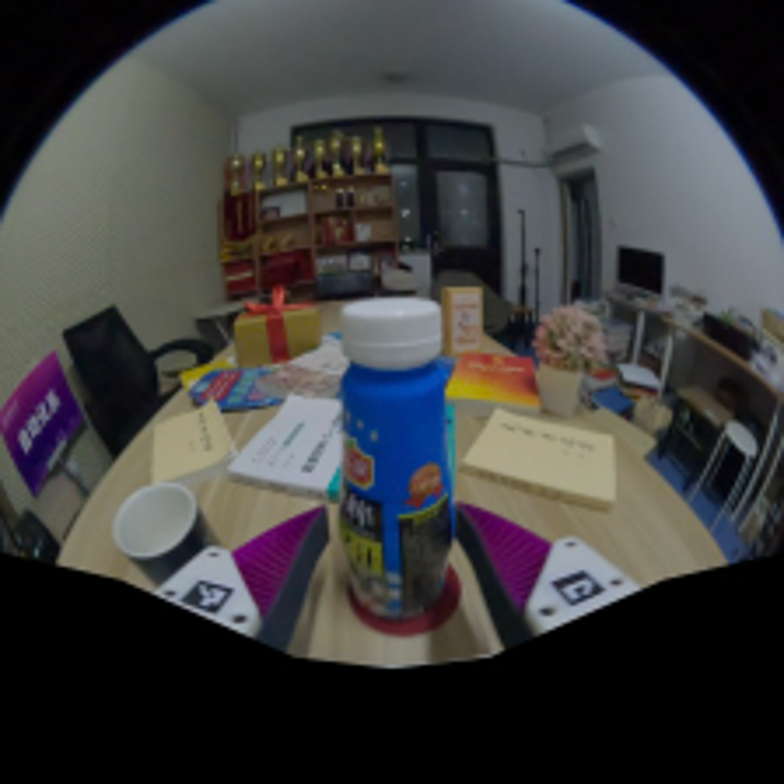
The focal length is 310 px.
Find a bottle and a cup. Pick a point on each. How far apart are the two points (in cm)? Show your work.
Bottle: pixel (397, 456), depth ≈ 11.8 cm
Cup: pixel (159, 526), depth ≈ 17.4 cm
Offset across the image ≈ 21.3 cm
Depth offset = 17.4 - 11.8 = 5.6 cm
Total distance = sqrt(offset across the image^2 + depth offset^2) = sqrt(21.3^2 + 5.6^2) = 22.0 cm
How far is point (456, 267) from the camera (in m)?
3.177
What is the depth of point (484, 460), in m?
0.333
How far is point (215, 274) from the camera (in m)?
2.490
